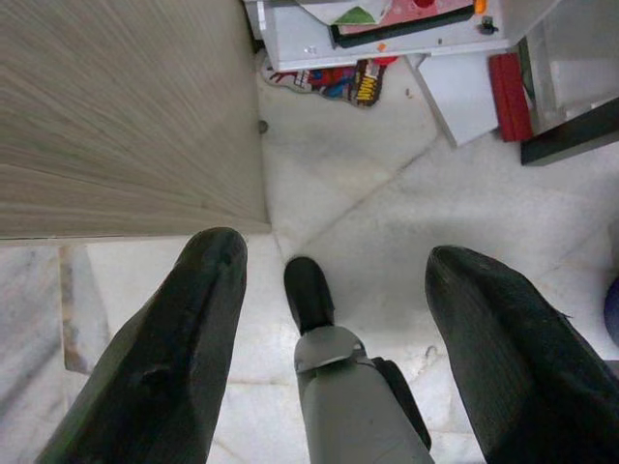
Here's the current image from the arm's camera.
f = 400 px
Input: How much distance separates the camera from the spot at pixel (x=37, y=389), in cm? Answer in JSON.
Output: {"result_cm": 66.5}
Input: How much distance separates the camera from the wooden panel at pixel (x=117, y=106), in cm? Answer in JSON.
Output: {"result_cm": 16.6}
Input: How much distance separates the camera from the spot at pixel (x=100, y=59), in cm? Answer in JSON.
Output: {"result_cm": 15.4}
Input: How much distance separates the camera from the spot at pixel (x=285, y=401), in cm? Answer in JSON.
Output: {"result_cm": 67.4}
